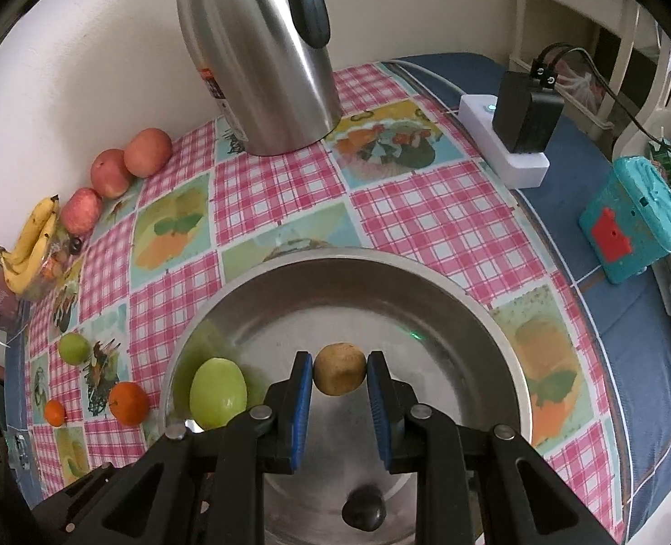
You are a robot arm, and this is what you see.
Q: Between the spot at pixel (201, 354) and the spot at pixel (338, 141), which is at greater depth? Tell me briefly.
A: The spot at pixel (338, 141) is further away.
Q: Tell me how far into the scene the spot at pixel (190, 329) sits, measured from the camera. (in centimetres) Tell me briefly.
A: I'd estimate 16.8 cm.
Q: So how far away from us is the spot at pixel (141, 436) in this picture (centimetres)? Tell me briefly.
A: 17.2 cm, roughly.
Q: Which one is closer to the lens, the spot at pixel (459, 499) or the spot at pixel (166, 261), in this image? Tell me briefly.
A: The spot at pixel (459, 499) is the nearer one.
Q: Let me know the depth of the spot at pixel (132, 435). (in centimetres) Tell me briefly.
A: Looks like 17.3 cm.
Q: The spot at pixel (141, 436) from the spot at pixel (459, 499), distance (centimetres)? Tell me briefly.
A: approx 26.0 cm
